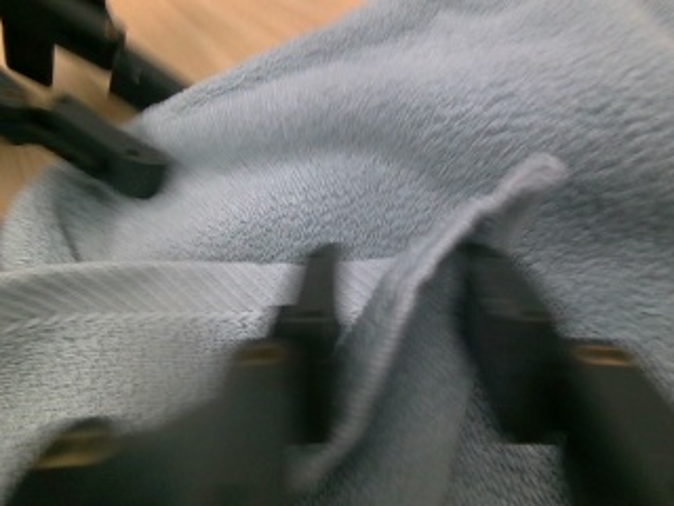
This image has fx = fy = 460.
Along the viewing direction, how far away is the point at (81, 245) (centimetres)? Close to 19.1 centimetres.
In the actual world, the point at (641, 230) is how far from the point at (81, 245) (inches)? roughly 7.8 inches
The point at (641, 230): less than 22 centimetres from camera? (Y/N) Y
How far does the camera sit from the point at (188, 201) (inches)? Approximately 7.2 inches.
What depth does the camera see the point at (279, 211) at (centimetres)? Looks like 16.6 centimetres.
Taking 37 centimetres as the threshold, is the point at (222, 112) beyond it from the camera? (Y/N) N
